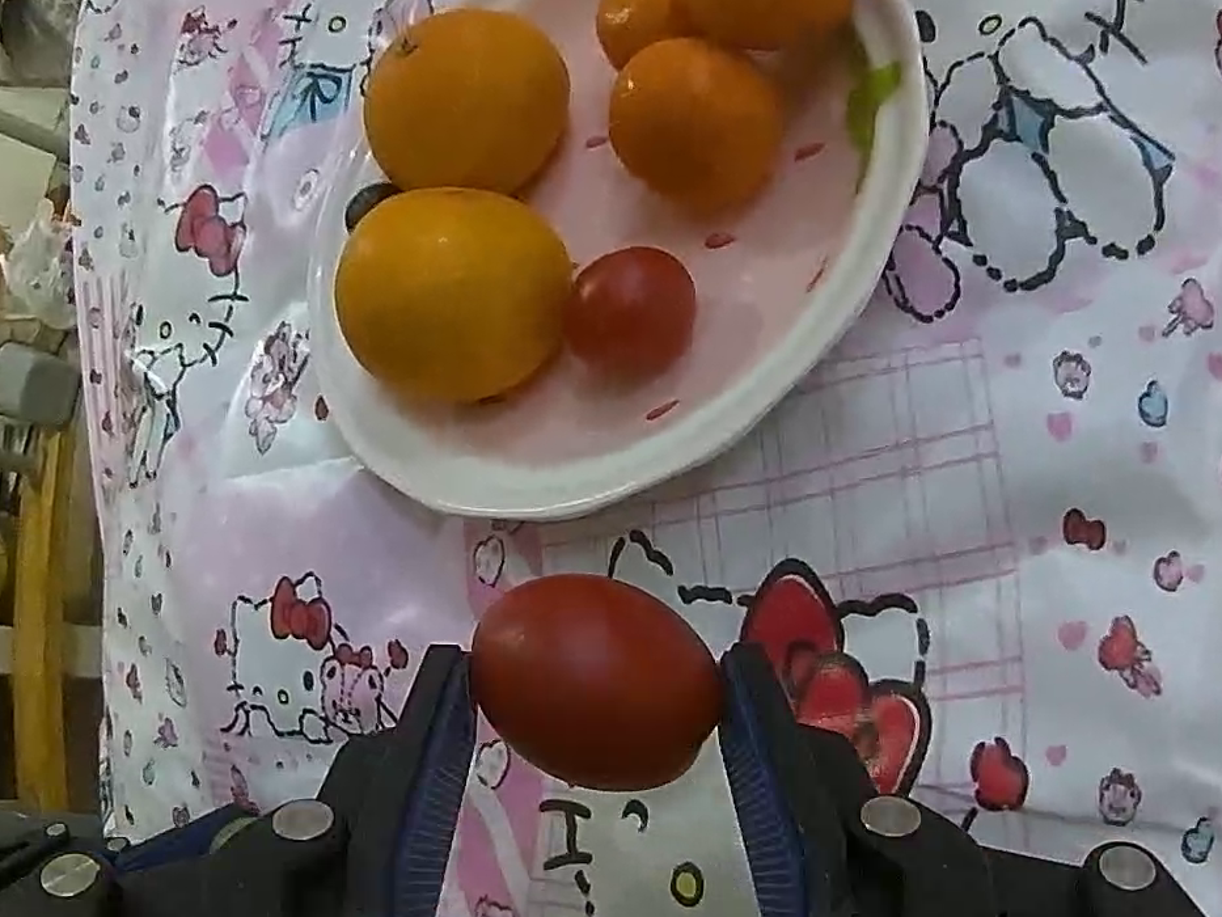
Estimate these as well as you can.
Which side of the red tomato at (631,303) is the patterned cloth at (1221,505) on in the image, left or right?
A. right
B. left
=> A. right
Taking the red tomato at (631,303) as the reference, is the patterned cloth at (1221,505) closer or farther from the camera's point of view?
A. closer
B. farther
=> A. closer
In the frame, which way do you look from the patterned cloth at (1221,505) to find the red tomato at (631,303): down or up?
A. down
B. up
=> B. up
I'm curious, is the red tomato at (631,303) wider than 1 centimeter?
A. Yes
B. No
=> A. Yes
